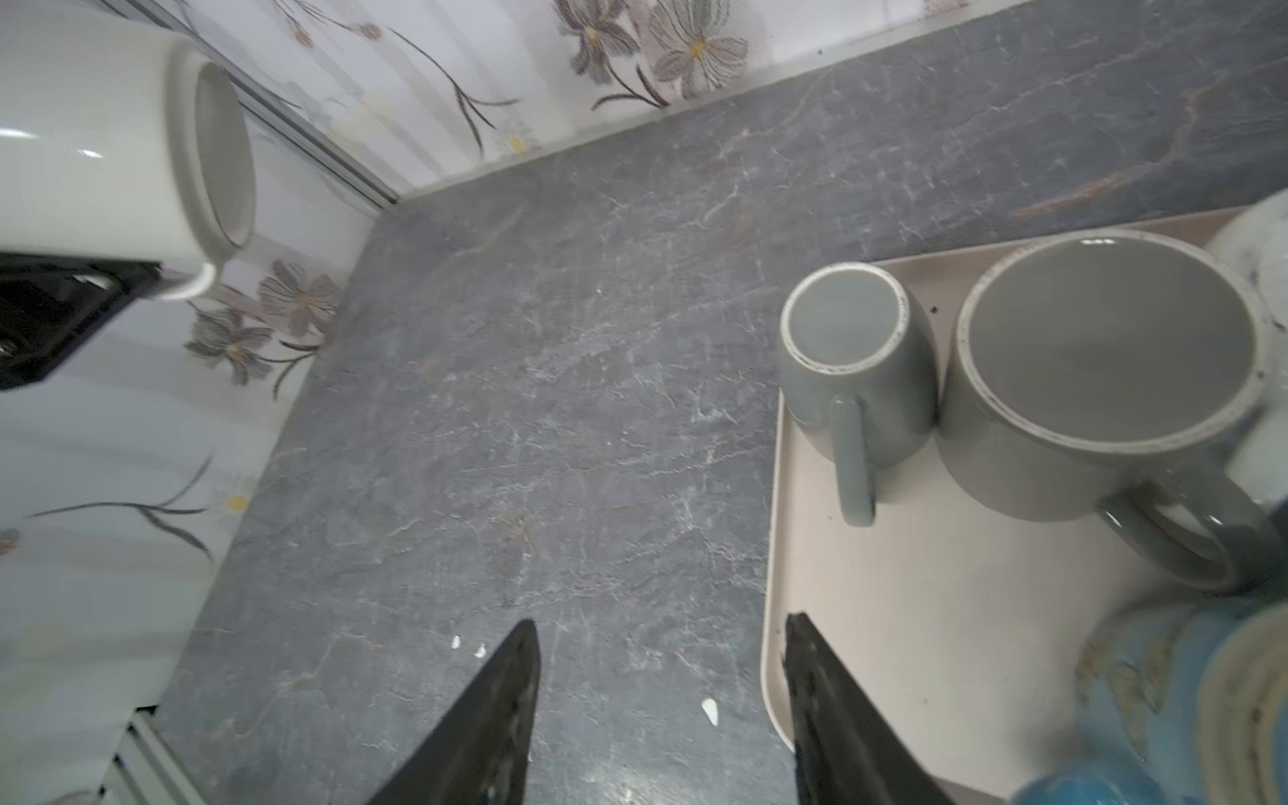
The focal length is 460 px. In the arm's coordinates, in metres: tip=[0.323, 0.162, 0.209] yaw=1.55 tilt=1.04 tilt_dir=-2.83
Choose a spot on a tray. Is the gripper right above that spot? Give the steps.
Tray: at (954, 602)
Going straight down, the gripper lands at: (832, 641)
Offset right in the picture ≈ 0.062 m
Offset up in the picture ≈ 0.016 m
Picture right, in the arm's axes = (cos(yaw), sin(yaw)) = (cos(1.55), sin(1.55)) = (0.021, 1.000)
Picture up, in the arm's axes = (-sin(yaw), cos(yaw)) = (-1.000, 0.021)
Move = offset right × picture right + offset up × picture up = 0.062 × (0.021, 1.000) + 0.016 × (-1.000, 0.021) = (-0.015, 0.062) m
Goal = tip + move = (0.323, 0.162) + (-0.015, 0.062) = (0.308, 0.224) m
Length of the move = √((-0.015)² + 0.062²) = 0.064 m
Lined up (within 0.02 m)? 0.064 ≥ 0.02, so no
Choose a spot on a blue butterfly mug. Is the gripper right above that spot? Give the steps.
Blue butterfly mug: at (1183, 669)
Going straight down, the gripper lands at: (832, 641)
Offset right in the picture ≈ 0.108 m
Offset up in the picture ≈ -0.007 m
Picture right, in the arm's axes = (cos(yaw), sin(yaw)) = (cos(1.55), sin(1.55)) = (0.021, 1.000)
Picture up, in the arm's axes = (-sin(yaw), cos(yaw)) = (-1.000, 0.021)
Move = offset right × picture right + offset up × picture up = 0.108 × (0.021, 1.000) + (-0.007) × (-1.000, 0.021) = (0.009, 0.108) m
Goal = tip + move = (0.323, 0.162) + (0.009, 0.108) = (0.332, 0.270) m
Length of the move = √(0.009² + 0.108²) = 0.108 m
Lined up (within 0.02 m)? 0.108 ≥ 0.02, so no
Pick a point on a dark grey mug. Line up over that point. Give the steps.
Dark grey mug: at (1111, 364)
Going straight down, the gripper lands at: (832, 641)
Offset right in the picture ≈ 0.118 m
Offset up in the picture ≈ 0.071 m
Picture right, in the arm's axes = (cos(yaw), sin(yaw)) = (cos(1.55), sin(1.55)) = (0.021, 1.000)
Picture up, in the arm's axes = (-sin(yaw), cos(yaw)) = (-1.000, 0.021)
Move = offset right × picture right + offset up × picture up = 0.118 × (0.021, 1.000) + 0.071 × (-1.000, 0.021) = (-0.069, 0.119) m
Goal = tip + move = (0.323, 0.162) + (-0.069, 0.119) = (0.254, 0.281) m
Length of the move = √((-0.069)² + 0.119²) = 0.138 m
Lined up before the move (within 0.02 m)? 0.138 ≥ 0.02, so no
